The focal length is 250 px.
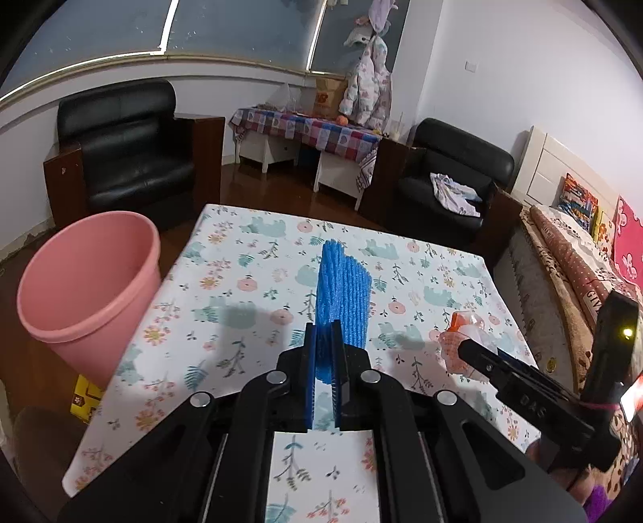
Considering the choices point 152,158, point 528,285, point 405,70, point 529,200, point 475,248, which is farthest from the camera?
point 405,70

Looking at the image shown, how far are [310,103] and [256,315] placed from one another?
2.37 metres

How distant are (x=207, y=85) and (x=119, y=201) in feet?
4.11

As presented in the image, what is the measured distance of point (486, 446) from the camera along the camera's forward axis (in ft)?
0.14

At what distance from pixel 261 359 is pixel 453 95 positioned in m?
2.16

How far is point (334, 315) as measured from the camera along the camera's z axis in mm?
133

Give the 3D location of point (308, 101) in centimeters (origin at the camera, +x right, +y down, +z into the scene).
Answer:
(-13.9, -157.4, 201.0)

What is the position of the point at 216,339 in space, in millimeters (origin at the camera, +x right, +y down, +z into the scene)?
(-99, 69, 210)

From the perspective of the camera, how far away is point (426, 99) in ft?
5.06

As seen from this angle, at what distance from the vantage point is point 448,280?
0.36 m

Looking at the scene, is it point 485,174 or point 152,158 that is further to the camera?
point 485,174

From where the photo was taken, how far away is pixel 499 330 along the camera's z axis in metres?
0.29

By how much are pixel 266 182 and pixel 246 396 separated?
1.88m

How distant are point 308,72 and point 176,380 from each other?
2.78 metres

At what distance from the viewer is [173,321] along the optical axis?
209mm

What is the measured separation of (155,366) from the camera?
16.6cm

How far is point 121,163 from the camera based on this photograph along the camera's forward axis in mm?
856

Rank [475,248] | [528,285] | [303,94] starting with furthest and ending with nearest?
[303,94]
[475,248]
[528,285]

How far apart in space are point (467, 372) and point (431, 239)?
127.7cm

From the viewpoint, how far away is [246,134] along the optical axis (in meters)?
1.85

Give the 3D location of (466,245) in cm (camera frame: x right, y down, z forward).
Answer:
(80.0, -11.2, 121.1)

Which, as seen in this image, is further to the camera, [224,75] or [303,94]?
[303,94]

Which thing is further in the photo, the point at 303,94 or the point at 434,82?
the point at 303,94
